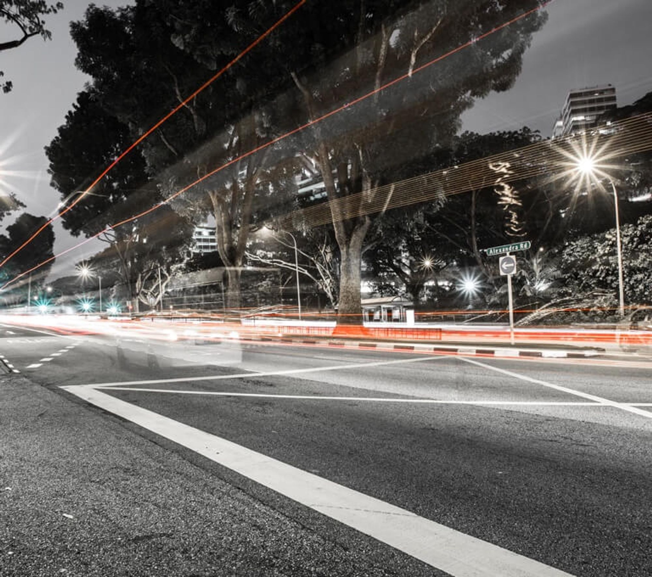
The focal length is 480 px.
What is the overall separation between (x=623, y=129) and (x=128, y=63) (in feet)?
83.4

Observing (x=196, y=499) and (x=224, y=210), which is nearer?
(x=196, y=499)

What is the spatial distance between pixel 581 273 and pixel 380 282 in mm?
20749

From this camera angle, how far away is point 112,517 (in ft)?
10.2

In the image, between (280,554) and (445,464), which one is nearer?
(280,554)

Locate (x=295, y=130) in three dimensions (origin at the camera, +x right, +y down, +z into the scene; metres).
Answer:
(-1.25, -6.40, 19.30)

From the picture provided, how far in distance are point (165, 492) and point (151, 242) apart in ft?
150

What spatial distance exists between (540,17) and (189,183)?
1675 centimetres

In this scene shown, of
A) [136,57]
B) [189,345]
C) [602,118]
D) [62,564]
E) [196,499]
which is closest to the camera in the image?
[62,564]

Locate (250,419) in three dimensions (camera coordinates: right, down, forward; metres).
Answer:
(-0.93, 1.61, 5.83)

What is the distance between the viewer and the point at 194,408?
21.4 ft

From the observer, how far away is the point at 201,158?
23406 mm

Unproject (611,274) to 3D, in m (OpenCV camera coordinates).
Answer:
(15.06, -0.76, 25.11)

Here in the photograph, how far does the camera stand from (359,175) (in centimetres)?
1934

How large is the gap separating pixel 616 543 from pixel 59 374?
10.5 m

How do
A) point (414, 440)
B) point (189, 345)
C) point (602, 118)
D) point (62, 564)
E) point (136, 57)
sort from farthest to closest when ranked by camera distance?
1. point (602, 118)
2. point (136, 57)
3. point (189, 345)
4. point (414, 440)
5. point (62, 564)

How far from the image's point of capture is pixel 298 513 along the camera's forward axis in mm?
3111

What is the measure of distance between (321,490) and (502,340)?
14.1 metres

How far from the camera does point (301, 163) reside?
26.1 metres

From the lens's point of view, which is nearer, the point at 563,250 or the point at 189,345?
the point at 189,345

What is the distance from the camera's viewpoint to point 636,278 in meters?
23.5

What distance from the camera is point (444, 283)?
5591cm

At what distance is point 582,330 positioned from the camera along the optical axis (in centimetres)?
2052
